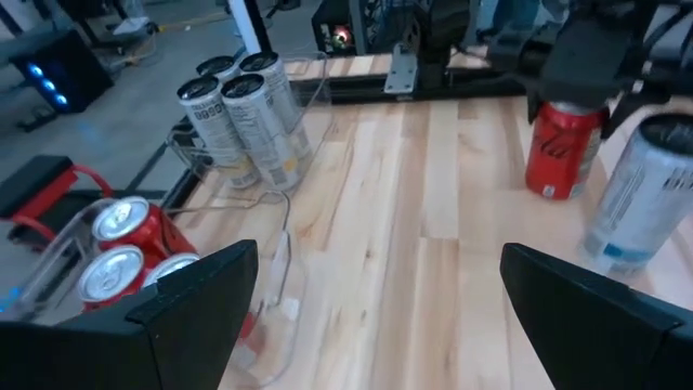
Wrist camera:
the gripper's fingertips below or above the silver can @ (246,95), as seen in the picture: Below.
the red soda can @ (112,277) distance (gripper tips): 27.9 centimeters.
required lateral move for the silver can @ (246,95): Left.
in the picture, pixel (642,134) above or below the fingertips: Above.
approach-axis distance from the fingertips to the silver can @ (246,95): 32.4 centimeters.
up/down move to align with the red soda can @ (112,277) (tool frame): Down 10.6 centimeters.
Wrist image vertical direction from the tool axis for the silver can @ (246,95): Up.
